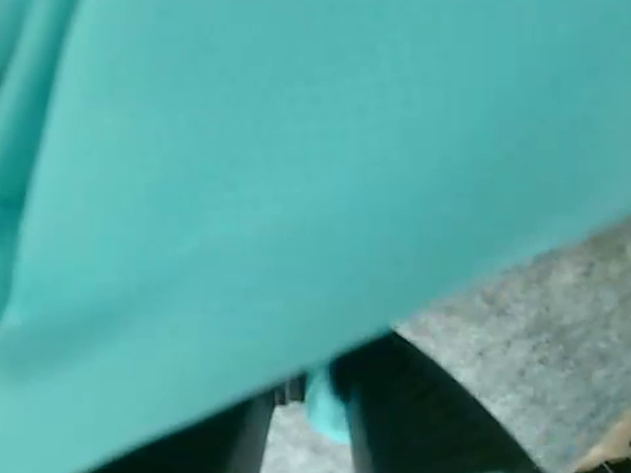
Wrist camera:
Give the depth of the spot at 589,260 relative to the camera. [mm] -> 122 mm
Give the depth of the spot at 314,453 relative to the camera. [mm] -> 140 mm
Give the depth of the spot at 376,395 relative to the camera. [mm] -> 102 mm
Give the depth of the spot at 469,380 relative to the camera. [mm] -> 138 mm
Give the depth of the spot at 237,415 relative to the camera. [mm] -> 103 mm
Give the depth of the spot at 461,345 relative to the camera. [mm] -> 131 mm
